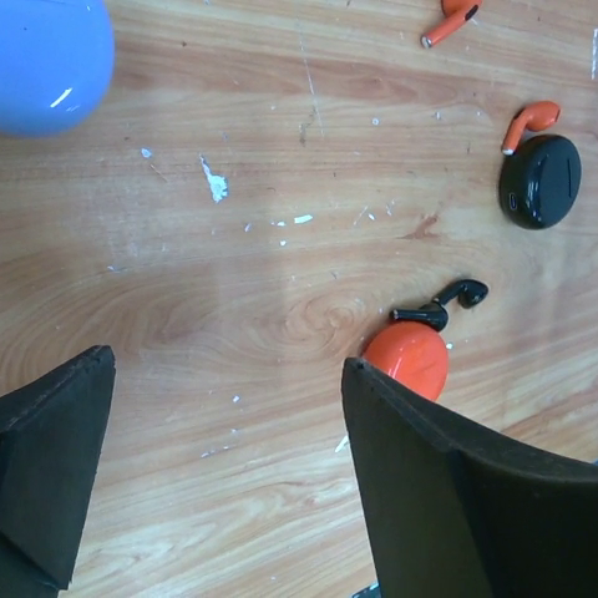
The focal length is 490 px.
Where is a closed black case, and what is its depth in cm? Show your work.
Position in the image: (541, 181)
Endpoints: (539, 135), (539, 228)
Size in pixels = 228 - 135 = 93 px
Physical size ≈ 4.7 cm
Distance from the camera = focal length · physical size / size in pixels = 490 · 4.7 / 93 = 24.8 cm
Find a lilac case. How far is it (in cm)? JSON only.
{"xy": [14, 56], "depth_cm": 11.9}
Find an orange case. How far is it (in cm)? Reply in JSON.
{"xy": [406, 361], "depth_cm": 22.0}
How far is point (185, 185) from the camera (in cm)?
17.1
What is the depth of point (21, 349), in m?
0.156
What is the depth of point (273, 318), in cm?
20.2
